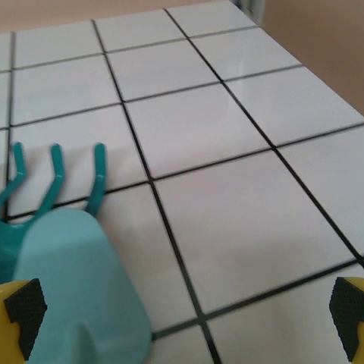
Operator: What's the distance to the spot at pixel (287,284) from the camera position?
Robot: approximately 16.6 centimeters
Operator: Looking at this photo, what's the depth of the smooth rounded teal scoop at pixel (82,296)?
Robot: approximately 14.8 centimeters
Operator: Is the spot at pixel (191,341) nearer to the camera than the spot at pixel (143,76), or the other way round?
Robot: the spot at pixel (191,341)
